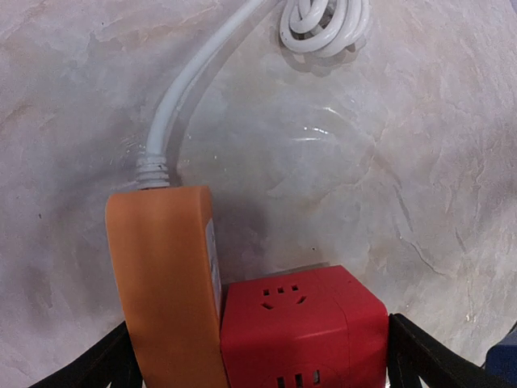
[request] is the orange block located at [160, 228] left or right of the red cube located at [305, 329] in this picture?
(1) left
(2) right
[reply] (1) left
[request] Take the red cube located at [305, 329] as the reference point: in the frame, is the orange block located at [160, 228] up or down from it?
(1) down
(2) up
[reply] (2) up
